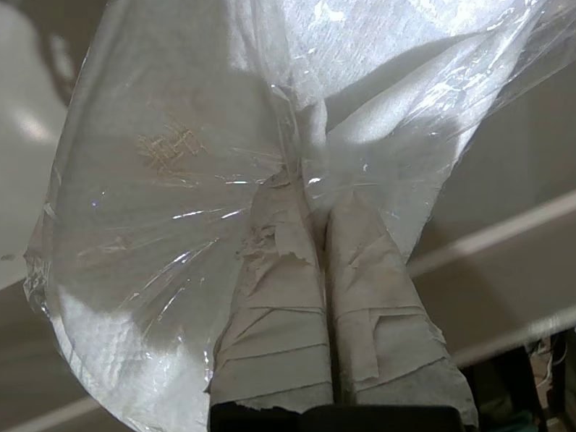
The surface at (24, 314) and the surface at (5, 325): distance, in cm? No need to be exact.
2 cm

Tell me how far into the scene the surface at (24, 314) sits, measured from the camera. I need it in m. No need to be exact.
0.41 m

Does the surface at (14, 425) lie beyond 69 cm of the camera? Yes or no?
No

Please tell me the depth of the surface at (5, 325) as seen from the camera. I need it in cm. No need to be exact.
41 cm

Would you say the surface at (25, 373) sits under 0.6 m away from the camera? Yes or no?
Yes

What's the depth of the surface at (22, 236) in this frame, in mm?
394 mm

